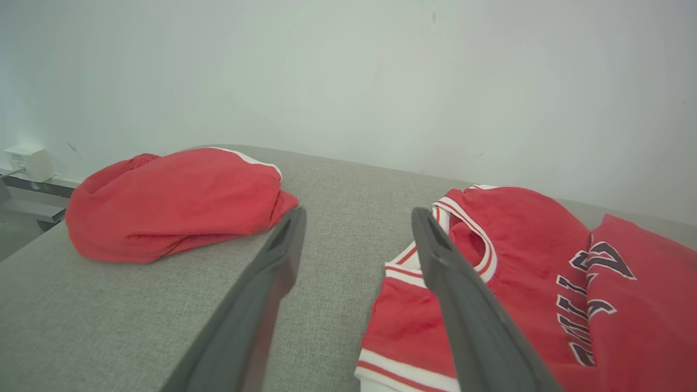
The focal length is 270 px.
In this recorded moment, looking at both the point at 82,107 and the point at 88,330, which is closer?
the point at 88,330

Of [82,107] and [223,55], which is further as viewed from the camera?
[82,107]

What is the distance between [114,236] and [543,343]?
0.34 m

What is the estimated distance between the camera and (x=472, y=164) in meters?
0.61

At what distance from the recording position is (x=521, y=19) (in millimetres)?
475

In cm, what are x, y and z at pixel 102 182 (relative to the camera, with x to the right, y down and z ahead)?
(-24.3, -0.6, 25.5)

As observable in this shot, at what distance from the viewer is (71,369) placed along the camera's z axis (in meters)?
0.15

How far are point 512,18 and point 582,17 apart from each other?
0.13 metres

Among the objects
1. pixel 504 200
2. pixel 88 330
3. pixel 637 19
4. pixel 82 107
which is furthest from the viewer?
pixel 82 107

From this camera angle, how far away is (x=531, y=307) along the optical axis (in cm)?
21.5

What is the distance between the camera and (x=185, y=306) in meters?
0.19

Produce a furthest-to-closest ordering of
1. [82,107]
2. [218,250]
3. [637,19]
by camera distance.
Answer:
[82,107] > [637,19] > [218,250]

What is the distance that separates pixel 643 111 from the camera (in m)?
0.53

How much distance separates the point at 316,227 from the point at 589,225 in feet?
1.21

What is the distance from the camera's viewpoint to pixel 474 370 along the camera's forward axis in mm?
58

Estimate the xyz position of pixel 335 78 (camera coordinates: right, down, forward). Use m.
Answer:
(-0.027, -0.228, 0.549)

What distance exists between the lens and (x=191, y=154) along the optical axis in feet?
1.00

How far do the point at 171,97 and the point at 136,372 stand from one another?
610mm

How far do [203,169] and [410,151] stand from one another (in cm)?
44.9

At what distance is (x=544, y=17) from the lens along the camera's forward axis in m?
0.47

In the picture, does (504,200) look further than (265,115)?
No

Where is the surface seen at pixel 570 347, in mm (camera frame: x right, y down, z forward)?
(165, 118, 189)

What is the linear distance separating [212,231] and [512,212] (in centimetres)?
30.6
